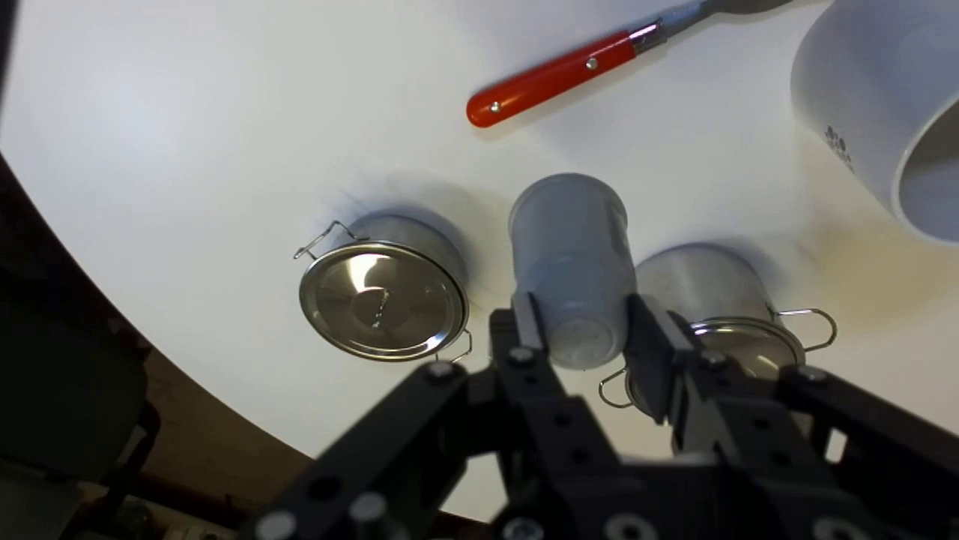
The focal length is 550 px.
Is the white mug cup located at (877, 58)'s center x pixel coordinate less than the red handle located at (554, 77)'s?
no
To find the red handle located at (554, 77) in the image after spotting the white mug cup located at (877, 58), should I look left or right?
left
